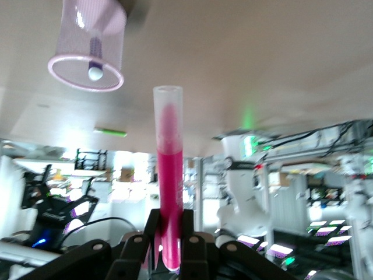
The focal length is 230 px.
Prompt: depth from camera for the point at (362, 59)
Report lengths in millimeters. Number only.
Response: 410

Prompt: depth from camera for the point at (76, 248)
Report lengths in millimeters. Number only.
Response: 108

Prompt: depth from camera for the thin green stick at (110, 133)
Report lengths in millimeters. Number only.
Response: 940

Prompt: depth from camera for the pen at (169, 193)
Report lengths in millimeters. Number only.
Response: 136

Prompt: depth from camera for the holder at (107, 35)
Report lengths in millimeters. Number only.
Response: 287

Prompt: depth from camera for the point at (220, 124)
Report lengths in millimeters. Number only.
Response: 817

